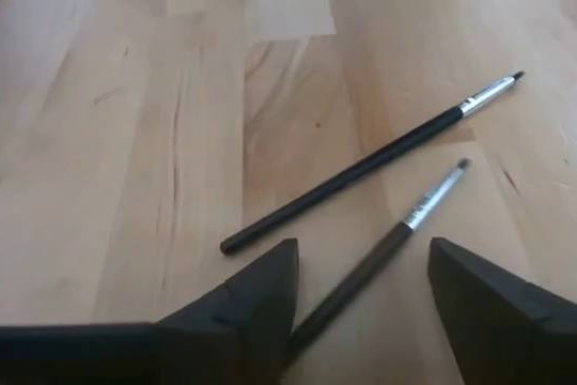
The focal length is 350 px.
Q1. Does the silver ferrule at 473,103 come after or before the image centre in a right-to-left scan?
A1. Before.

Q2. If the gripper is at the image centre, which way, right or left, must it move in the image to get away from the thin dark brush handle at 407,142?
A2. Left.

